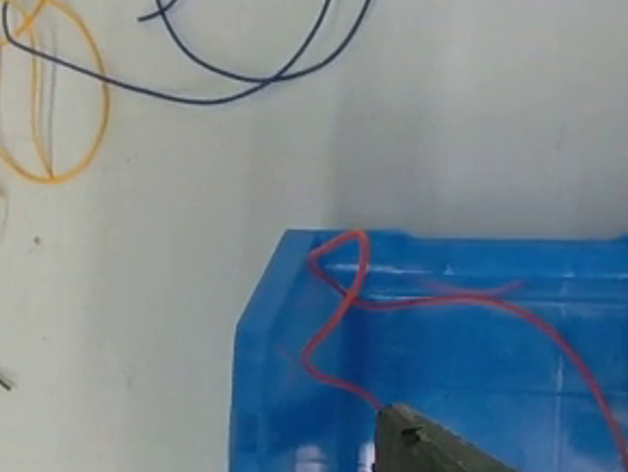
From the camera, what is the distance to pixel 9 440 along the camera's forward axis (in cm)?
37.7

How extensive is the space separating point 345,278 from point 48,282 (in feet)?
0.507

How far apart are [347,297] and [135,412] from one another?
0.379 ft

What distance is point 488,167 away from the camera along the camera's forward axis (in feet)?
1.147

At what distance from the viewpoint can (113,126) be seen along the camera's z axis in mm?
385

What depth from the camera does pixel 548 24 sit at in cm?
35.2

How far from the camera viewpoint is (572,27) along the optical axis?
35.0 centimetres

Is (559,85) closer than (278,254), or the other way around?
(278,254)

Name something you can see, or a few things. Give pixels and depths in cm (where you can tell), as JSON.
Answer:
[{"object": "red cable", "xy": [462, 299]}, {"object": "blue bin", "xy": [492, 252], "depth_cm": 29.2}]

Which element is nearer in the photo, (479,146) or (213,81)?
(479,146)

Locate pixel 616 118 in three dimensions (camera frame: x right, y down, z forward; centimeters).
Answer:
(11.1, -4.3, 34.3)

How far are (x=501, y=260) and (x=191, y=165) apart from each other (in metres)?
0.148

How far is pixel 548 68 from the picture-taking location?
1.149 ft

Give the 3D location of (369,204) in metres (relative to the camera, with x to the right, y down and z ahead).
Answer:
(0.021, -0.012, 0.357)

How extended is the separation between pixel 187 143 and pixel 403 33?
0.101 m

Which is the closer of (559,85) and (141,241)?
(559,85)

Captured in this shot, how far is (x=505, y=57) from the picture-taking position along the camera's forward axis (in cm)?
35.4

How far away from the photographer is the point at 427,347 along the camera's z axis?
34.1 centimetres
